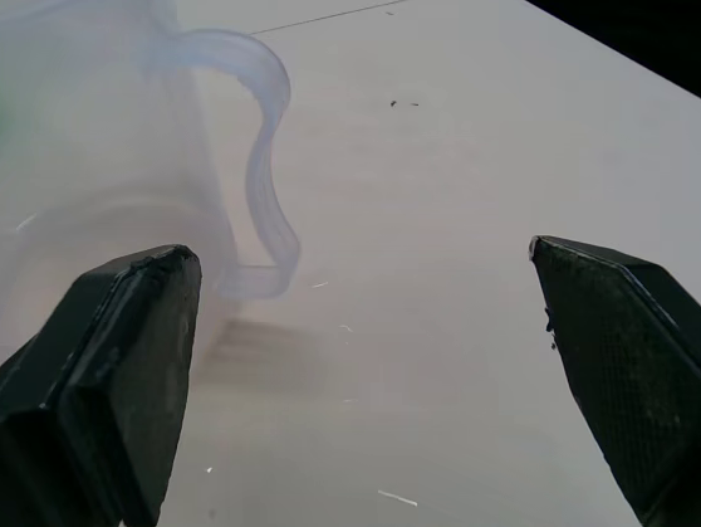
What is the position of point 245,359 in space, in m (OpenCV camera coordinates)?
(-0.032, 0.029, 0.149)

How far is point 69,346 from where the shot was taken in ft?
0.196

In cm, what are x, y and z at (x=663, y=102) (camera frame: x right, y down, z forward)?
(15.3, -7.8, 24.0)

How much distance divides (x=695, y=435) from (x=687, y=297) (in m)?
0.020

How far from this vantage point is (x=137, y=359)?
6.4 cm

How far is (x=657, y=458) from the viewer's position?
0.209ft

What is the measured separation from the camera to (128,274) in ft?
0.237

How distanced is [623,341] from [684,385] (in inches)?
0.45

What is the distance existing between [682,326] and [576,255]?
24mm

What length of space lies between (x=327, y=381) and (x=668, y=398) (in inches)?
3.83

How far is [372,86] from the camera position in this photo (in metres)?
0.243

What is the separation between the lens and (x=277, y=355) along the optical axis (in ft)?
0.494

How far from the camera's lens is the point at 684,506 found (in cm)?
6.5

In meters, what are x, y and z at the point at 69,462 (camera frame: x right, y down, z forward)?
(-0.033, 0.023, 0.057)

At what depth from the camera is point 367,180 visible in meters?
0.201

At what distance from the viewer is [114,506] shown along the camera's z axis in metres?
0.064

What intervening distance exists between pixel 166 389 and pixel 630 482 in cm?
7.0
